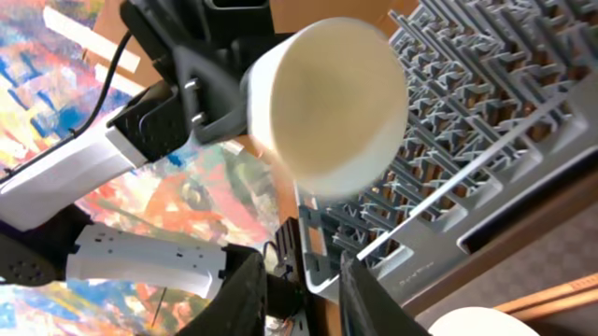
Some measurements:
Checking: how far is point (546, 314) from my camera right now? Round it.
10 inches.
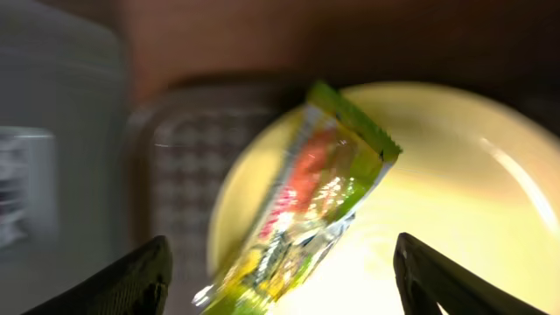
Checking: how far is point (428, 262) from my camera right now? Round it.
3 inches.
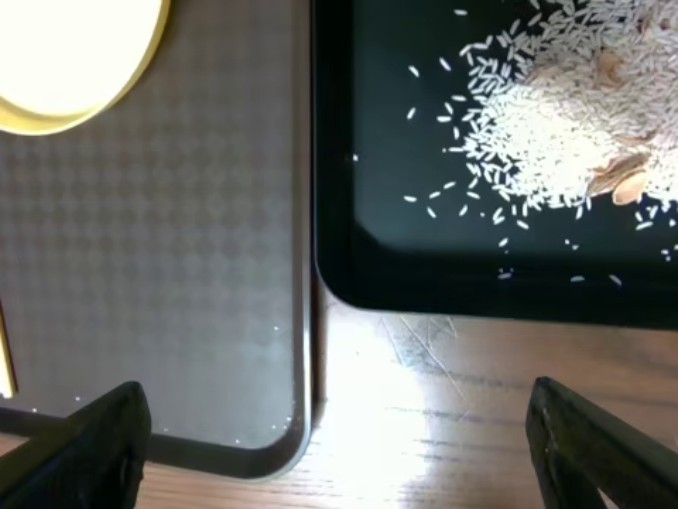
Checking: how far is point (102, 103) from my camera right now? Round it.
10 inches.
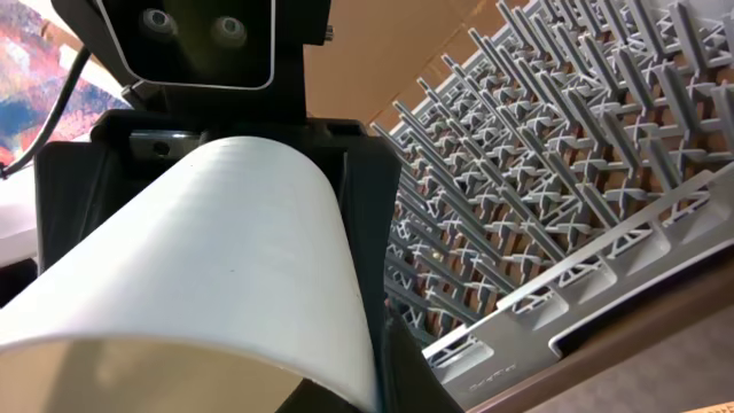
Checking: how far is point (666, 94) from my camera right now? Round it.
12 inches.
